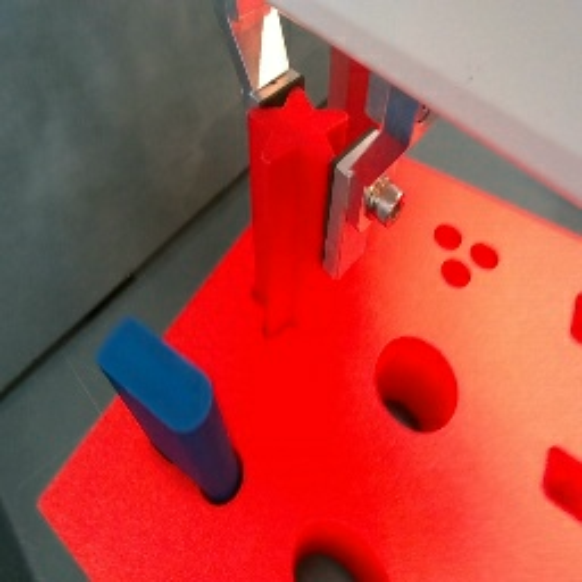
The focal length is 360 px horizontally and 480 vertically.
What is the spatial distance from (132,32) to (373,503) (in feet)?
0.86

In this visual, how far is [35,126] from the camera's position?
0.21 metres

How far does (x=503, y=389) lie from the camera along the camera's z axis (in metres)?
0.15

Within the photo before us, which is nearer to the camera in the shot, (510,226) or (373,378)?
(373,378)

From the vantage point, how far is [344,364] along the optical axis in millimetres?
163

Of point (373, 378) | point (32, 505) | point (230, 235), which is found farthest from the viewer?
point (230, 235)

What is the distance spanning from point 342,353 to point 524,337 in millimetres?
87

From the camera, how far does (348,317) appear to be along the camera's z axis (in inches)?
6.89

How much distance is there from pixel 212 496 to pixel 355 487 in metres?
0.06

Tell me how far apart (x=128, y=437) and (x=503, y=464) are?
0.503 ft

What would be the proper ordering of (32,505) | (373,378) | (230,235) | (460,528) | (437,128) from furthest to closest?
(437,128) > (230,235) > (32,505) > (373,378) > (460,528)

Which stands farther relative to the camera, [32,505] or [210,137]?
[210,137]

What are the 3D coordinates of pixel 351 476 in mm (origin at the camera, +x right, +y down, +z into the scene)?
(26, 54, 140)

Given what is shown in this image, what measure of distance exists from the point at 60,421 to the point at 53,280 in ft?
0.21

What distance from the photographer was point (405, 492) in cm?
13.6

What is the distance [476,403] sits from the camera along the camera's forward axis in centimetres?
15.3

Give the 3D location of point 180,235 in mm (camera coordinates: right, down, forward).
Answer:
(-78, -33, 267)

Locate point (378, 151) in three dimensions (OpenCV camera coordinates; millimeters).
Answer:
(28, -32, 107)

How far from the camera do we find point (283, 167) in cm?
11.4

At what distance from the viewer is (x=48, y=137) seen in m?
0.22

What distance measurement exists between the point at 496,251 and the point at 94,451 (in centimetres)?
21.1

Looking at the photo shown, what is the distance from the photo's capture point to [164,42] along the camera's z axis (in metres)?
0.26

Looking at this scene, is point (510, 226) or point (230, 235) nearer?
point (510, 226)
